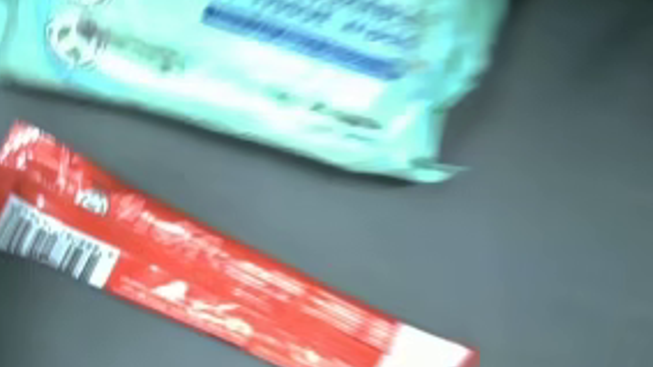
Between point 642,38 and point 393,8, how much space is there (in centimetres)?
9.1

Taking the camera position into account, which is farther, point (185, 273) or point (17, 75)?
point (185, 273)

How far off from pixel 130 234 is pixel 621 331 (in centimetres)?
16.0

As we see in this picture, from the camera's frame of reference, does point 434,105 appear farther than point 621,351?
No

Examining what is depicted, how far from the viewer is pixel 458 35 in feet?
0.600

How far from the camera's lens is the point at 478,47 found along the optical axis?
0.612 feet

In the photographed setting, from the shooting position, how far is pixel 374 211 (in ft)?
0.729

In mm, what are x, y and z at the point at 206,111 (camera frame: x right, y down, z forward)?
(-29, -17, 185)

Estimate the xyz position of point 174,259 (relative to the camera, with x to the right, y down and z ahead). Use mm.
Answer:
(-43, 22, 210)

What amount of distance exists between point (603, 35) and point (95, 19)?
0.471ft

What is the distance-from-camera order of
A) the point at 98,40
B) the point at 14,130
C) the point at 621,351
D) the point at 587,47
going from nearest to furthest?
the point at 98,40
the point at 14,130
the point at 587,47
the point at 621,351

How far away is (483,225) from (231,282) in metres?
0.078

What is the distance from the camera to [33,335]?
211 millimetres

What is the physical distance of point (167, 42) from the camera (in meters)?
0.178

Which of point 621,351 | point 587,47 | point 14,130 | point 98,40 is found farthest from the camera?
point 621,351

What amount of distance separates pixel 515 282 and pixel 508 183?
1.26 inches

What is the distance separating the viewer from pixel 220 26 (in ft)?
0.583

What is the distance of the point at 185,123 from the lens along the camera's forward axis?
0.688 feet

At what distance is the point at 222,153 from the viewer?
0.213 metres

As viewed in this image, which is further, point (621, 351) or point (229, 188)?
point (621, 351)

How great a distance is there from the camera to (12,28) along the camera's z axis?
7.14 inches

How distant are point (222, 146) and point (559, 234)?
0.352 ft

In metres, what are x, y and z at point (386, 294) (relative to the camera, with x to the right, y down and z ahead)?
(0.018, 0.034, 0.227)
